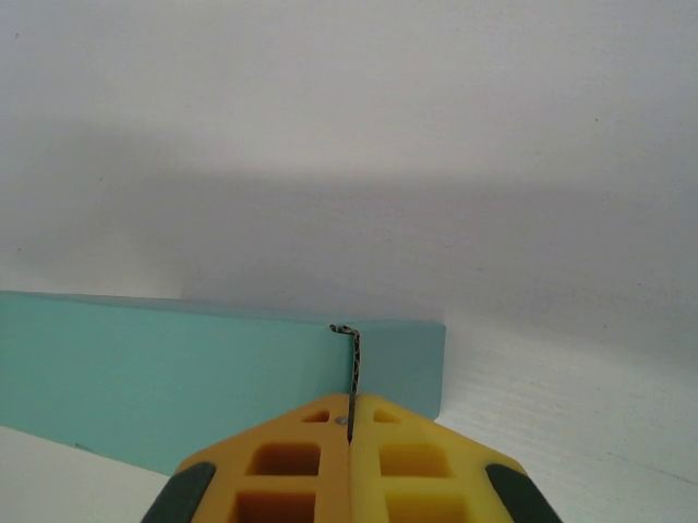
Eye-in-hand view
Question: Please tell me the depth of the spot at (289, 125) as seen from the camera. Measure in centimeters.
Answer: It's 22.5cm away.

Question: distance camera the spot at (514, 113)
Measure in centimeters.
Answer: Roughly 18.1cm.

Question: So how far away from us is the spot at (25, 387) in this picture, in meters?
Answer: Roughly 0.147m from the viewpoint.

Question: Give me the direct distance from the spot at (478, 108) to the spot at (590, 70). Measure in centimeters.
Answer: I get 4.5cm.

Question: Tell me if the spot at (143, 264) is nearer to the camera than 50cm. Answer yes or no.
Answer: yes

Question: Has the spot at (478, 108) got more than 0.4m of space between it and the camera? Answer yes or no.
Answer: no

